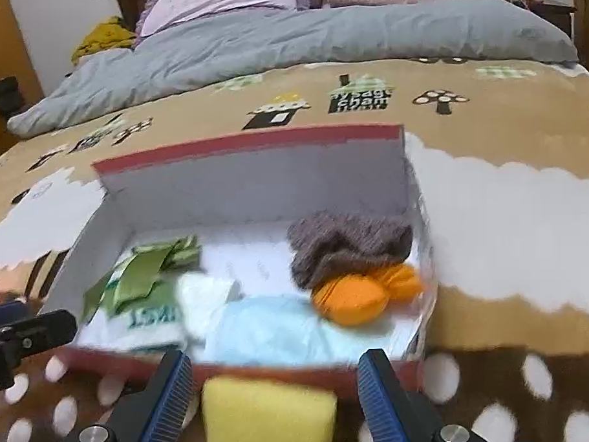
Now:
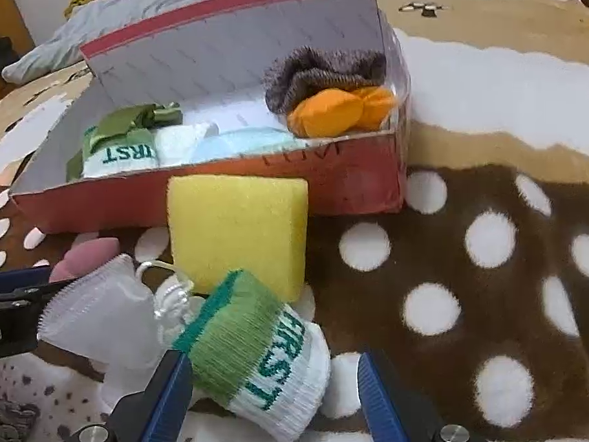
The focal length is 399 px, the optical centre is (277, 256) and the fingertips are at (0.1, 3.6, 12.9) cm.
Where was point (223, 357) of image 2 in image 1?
out of view
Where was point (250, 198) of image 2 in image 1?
[281, 419]
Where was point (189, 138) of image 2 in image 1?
[212, 298]
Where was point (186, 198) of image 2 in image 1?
[220, 408]
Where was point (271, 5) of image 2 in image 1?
[294, 148]
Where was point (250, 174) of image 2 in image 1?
[280, 380]
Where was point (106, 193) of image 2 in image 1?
[135, 365]
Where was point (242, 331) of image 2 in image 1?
out of view
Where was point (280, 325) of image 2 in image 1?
out of view
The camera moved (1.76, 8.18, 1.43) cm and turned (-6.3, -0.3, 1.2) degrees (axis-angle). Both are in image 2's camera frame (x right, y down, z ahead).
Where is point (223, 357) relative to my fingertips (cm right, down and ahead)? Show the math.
In image 1: out of view, so can't triangulate
Depth by eye ~ 12.6 cm
Right of the camera = (x - centre x) * depth / focal length = (223 - 277) * 12.6 / 399 = -1.7 cm
Down from the camera = (y - centre y) * depth / focal length = (357 - 256) * 12.6 / 399 = 3.2 cm
From the fingertips = (right, down, depth) - fingertips = (-1.7, 3.2, 12.6) - (0.1, 3.6, 12.9) = (-1.8, -0.4, -0.3) cm
Between the fingers? yes
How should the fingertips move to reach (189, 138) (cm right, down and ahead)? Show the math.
In image 1: (212, 298)
Lens distortion: small
With the camera's turn undone = (212, 298) rotated by (6.3, 0.3, -1.2) degrees = (215, 255)
Shift in y = 255 - 138 = 117 px
Pixels from centre = 255 - 256 = -1 px
Depth = (focal length * move down - pixels from centre * move ahead) / shift = (399 * 8.18 - (-1) * 1.43) / 117 = (3263.82 - (-1.43)) / 117 = 3265.25 / 117 = 27.9 cm
Right of the camera ~ -6.5 cm
Down from the camera ~ -8.7 cm
From the fingertips = (right, down, depth) - fingertips = (-6.5, -8.7, 27.9) - (0.1, 3.6, 12.9) = (-6.6, -12.3, 15.0) cm
Between the fingers? no
